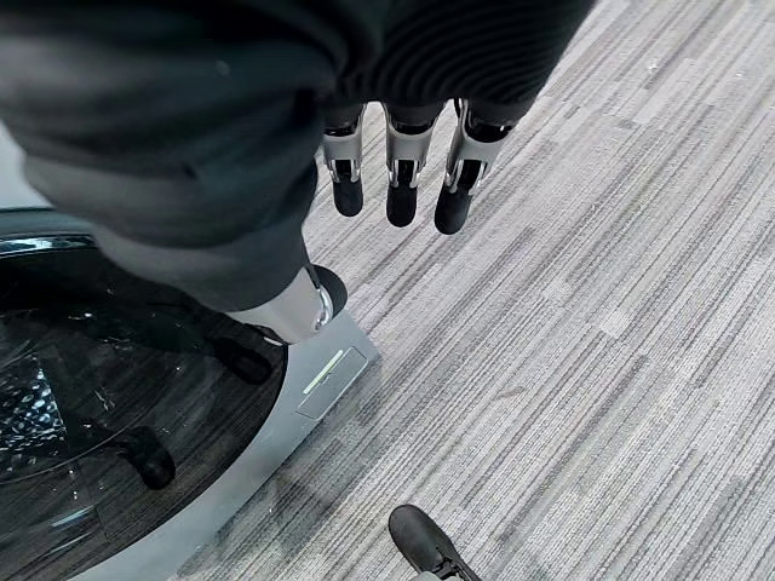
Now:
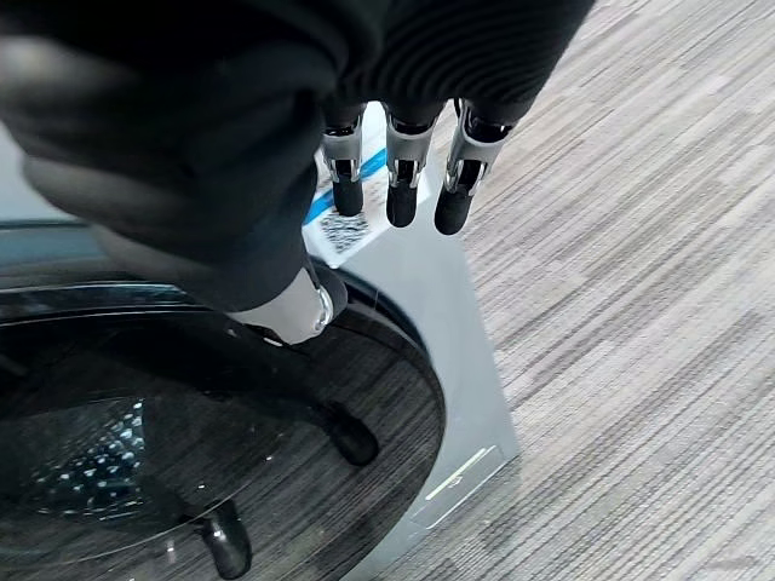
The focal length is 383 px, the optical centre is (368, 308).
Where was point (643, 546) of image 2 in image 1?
[458, 395]
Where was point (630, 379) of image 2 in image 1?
[451, 288]
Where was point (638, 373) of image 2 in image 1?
[456, 282]
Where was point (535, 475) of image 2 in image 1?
[391, 367]
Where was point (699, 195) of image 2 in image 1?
hidden
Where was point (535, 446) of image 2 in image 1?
[391, 347]
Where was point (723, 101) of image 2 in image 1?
hidden
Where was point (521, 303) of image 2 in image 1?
[377, 243]
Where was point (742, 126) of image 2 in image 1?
hidden
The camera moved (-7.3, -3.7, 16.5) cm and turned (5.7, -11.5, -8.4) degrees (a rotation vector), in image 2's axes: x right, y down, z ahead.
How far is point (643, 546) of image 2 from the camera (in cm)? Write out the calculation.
Match in image 1: (458, 395)
Lens distortion: small
With the camera's turn undone = (458, 395) rotated by (-5.7, 11.5, 8.4) degrees = (530, 463)
Disparity in x = 530 - 643 = -113 px
Pixels from centre = 530 - 368 = 162 px
Depth = (focal length * move right - pixels from centre * move ahead) / disparity = (383 * (-7.3) - 162 * 16.5) / (-113) = (-2795.9 - 2673) / (-113) = -5468.9 / (-113) = 48.4 cm
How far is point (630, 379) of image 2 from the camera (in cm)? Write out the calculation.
Match in image 1: (451, 288)
Lens distortion: small
With the camera's turn undone = (451, 288) rotated by (-5.7, 11.5, 8.4) degrees = (536, 345)
Disparity in x = 536 - 630 = -94 px
Pixels from centre = 536 - 368 = 168 px
Depth = (focal length * move right - pixels from centre * move ahead) / disparity = (383 * (-7.3) - 168 * 16.5) / (-94) = (-2795.9 - 2772) / (-94) = -5567.9 / (-94) = 59.2 cm
